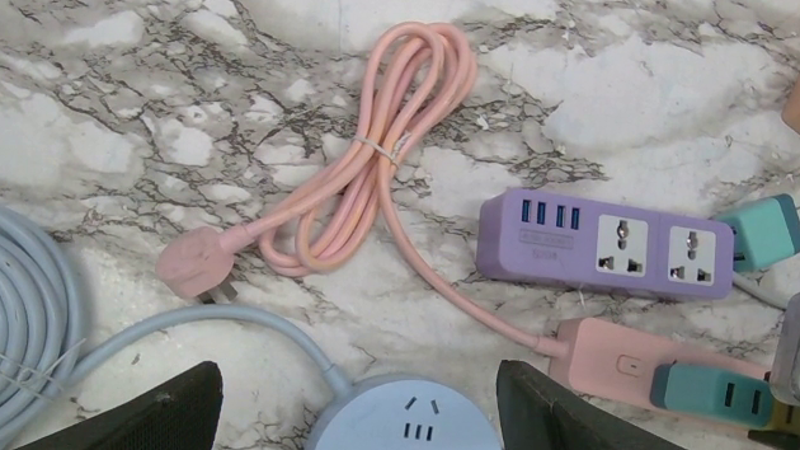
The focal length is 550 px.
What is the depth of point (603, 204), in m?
0.321
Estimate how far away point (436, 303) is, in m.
0.326
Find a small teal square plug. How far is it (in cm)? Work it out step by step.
Position in the image: (763, 221)
Edges: (735, 244), (799, 220)
Apparent size = √((799 - 735)² + (244 - 220)²) = 68 px
True size ≈ 4.7 cm
Distance from the camera = focal length · true size / apparent size = 550 · 4.7 / 68 = 38.0 cm
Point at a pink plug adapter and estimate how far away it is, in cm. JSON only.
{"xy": [615, 357], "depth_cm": 32.2}
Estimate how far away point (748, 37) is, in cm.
38.9
